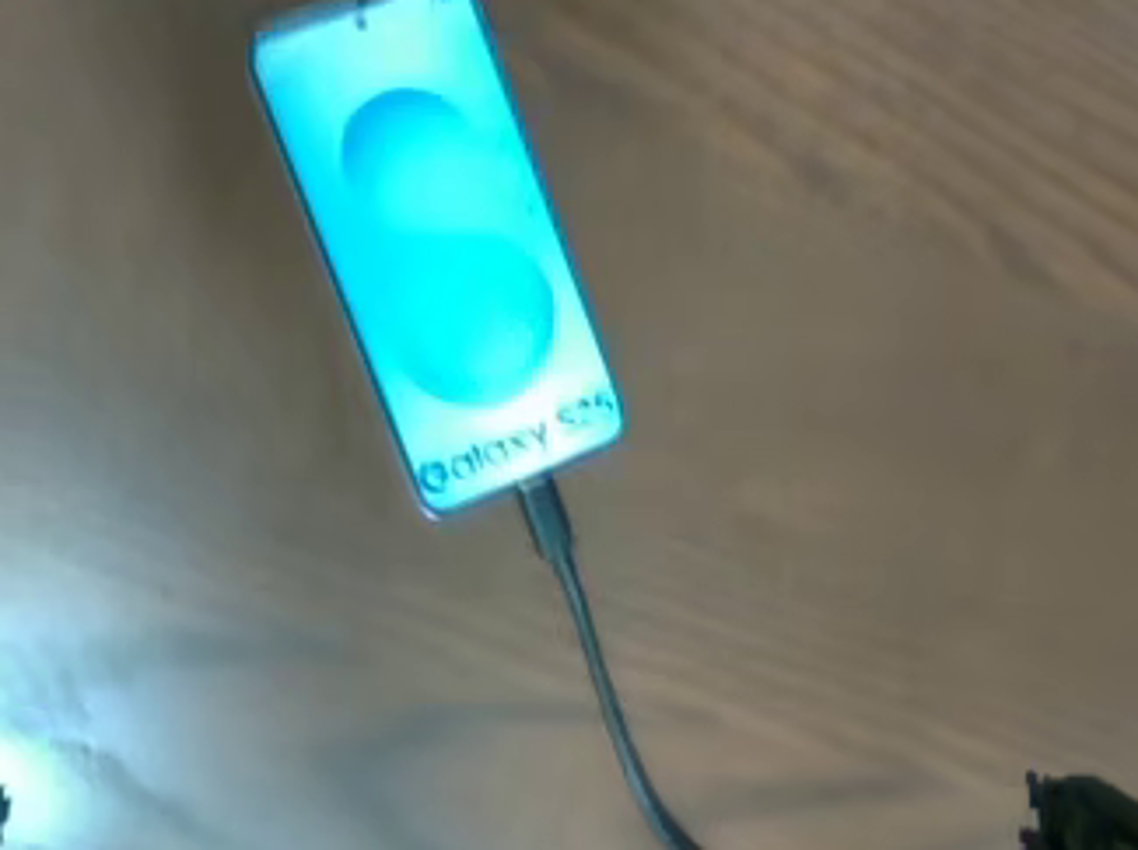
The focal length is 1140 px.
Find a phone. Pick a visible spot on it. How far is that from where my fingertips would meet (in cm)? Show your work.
Where the fingertips would meet: pixel (496, 841), depth ≈ 9.5 cm
Phone: pixel (383, 89), depth ≈ 32.1 cm
Ahead = object depth - fingertip depth = 32.1 - 9.5 = 22.6 cm
Right of the fingertips ≈ -3.4 cm
Down from the fingertips ≈ -13.3 cm
Total distance = √(ahead² + right² + down²) = √(22.6² + (-3.4)² + (-13.3)²) = 26.4 cm
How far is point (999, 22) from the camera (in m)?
0.390
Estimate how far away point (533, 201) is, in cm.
33.4
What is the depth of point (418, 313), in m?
0.328
